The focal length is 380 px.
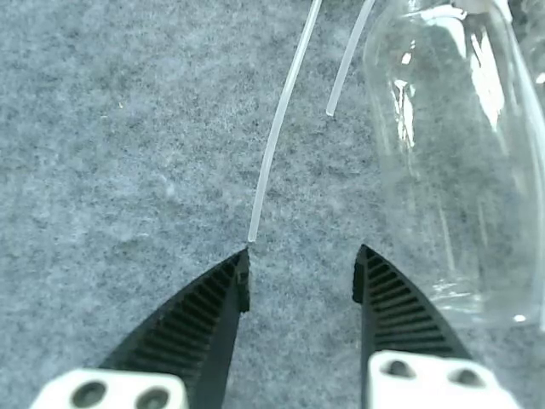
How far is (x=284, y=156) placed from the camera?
0.453ft

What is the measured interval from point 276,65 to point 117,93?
0.06 metres

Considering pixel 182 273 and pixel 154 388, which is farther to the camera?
pixel 182 273

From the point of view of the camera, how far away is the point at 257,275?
13.6 centimetres

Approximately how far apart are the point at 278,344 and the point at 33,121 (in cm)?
12.4

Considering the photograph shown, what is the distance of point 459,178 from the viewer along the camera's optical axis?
13.3 cm

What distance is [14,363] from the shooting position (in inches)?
5.50

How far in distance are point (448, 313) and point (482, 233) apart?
0.097 feet

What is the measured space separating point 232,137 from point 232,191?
2.0cm

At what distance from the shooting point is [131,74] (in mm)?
145

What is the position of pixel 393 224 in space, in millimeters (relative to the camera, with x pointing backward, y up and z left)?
(-133, -7, -42)

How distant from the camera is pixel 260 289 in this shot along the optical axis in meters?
0.14

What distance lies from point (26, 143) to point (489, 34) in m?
0.17

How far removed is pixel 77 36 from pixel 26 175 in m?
0.06

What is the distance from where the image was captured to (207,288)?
0.10 m

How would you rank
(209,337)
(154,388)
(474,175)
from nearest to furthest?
(154,388) < (209,337) < (474,175)

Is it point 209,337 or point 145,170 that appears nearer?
point 209,337

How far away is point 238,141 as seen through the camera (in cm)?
14.0

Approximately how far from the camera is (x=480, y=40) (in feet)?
0.45

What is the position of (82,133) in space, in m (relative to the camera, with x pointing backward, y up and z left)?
(-0.145, 0.026, 0.072)

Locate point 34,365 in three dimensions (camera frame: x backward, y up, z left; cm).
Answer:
(-13.9, -5.9, 8.6)

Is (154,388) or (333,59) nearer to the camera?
(154,388)

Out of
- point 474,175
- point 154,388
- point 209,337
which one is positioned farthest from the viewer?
point 474,175
